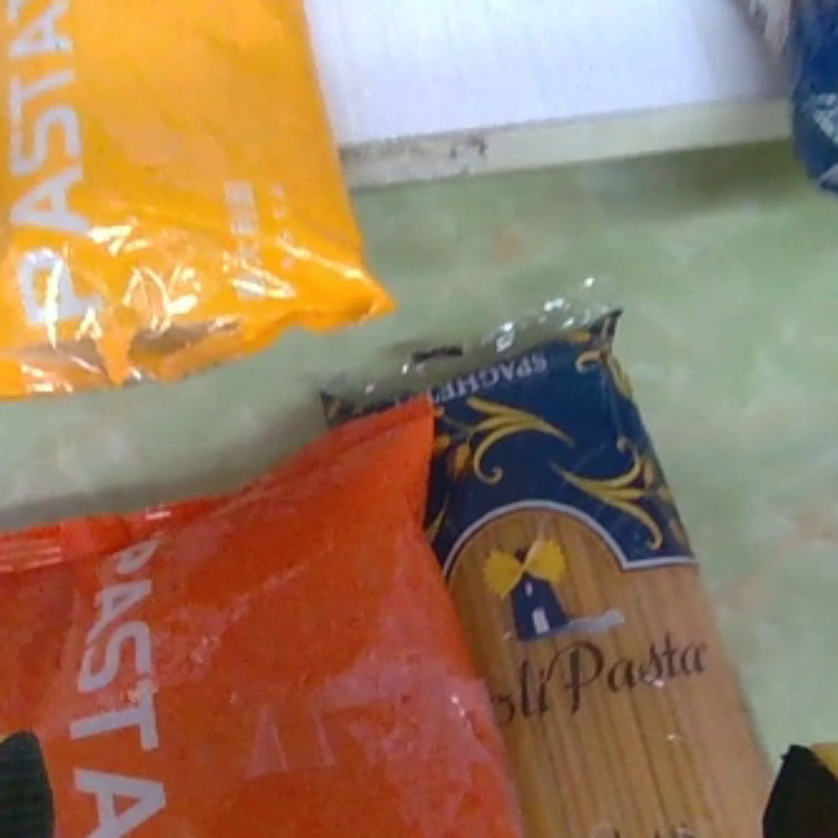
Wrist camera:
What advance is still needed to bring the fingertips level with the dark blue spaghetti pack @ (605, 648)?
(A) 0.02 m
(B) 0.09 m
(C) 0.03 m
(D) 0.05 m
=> B
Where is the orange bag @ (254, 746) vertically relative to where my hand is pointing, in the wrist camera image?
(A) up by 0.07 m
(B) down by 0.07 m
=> B
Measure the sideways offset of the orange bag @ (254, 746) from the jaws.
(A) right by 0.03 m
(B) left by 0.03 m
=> B
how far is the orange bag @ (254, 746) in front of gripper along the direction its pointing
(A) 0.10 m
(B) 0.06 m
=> B
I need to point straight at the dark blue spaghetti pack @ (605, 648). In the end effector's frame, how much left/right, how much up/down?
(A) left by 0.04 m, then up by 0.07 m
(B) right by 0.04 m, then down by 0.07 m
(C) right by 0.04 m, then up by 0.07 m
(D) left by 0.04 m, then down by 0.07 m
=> B
